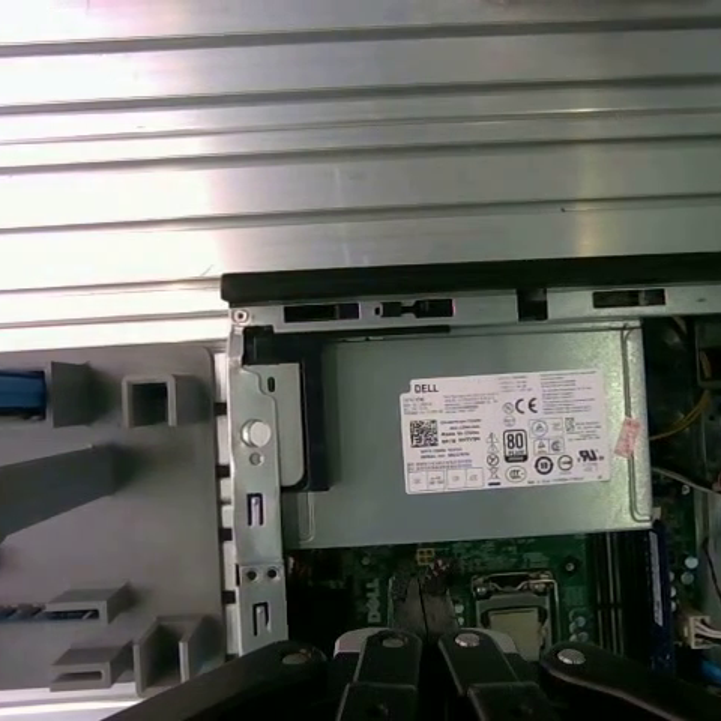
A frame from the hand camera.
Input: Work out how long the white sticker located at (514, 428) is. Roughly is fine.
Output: 8 centimeters
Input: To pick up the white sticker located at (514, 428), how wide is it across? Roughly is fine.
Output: 4 centimeters
